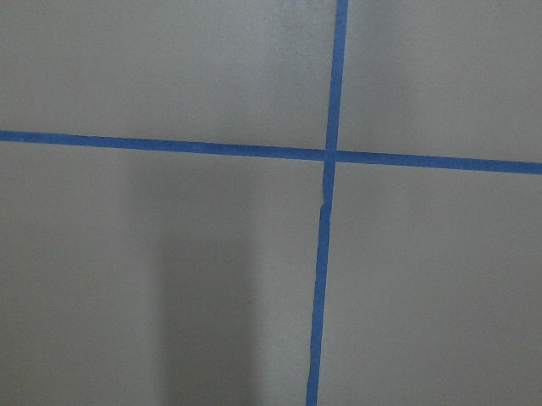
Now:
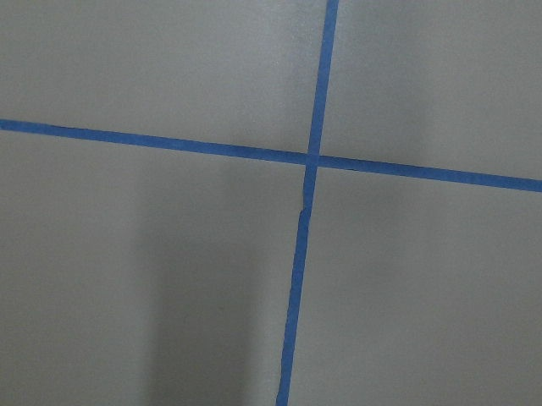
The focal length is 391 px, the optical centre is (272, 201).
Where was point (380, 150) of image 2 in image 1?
[396, 142]
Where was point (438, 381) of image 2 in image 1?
[458, 359]
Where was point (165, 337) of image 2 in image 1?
[198, 332]
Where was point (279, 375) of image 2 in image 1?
[309, 362]
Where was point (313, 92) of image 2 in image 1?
[328, 89]
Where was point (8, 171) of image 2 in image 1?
[32, 182]
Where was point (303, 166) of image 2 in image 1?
[321, 162]
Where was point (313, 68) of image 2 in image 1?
[327, 64]
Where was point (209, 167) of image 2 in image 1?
[230, 167]
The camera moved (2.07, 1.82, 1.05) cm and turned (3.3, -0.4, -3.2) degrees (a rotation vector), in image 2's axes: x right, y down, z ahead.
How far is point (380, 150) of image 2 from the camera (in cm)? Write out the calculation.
Match in image 1: (396, 142)
Lens distortion: small
Without the rotation = (396, 142) rotated by (-3.3, 0.4, 3.2) degrees = (401, 172)
Shift in y = 172 − 150 = 22 px
Pixels from centre = 172 − 201 = -29 px
Depth = (focal length × move down − pixels from centre × move ahead) / shift = (391 × 1.82 − (-29) × 1.05) / 22 = (711.62 − (-30.45)) / 22 = 742.07 / 22 = 33.7 cm
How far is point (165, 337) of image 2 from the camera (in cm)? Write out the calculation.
Match in image 1: (198, 332)
Lens distortion: small
Without the rotation = (198, 332) rotated by (-3.3, 0.4, 3.2) degrees = (191, 353)
Shift in x = 191 − 165 = 26 px
Pixels from centre = 191 − 272 = -81 px
Depth = (focal length × move right − pixels from centre × move ahead) / shift = (391 × 2.07 − (-81) × 1.05) / 26 = (809.37 − (-85.05)) / 26 = 894.42 / 26 = 34.4 cm
